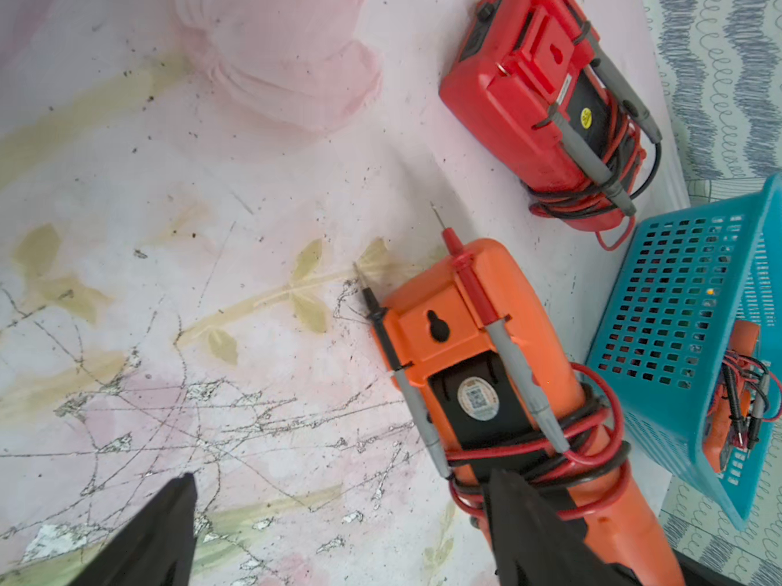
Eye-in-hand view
**Question:** The red meter is the target. Which way does the teal basket located at (x=706, y=274) have to move in the image to reach it, right or left?
**Answer:** Left

**Question:** Take the teal basket located at (x=706, y=274) as the reference point: in the frame, is the red meter up or down from it?
**Answer:** Up

**Question:** In terms of distance from the camera, is the red meter closer or farther than the teal basket located at (x=706, y=274)?
**Answer:** Closer

